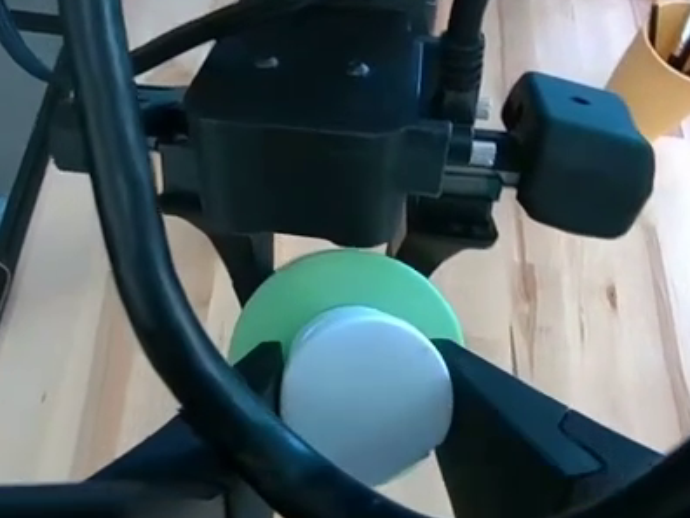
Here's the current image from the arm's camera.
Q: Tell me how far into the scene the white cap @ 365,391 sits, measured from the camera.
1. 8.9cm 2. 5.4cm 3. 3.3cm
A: 1
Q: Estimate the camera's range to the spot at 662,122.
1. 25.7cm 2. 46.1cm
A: 2
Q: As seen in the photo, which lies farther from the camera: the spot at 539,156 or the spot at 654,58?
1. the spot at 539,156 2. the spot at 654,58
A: 2
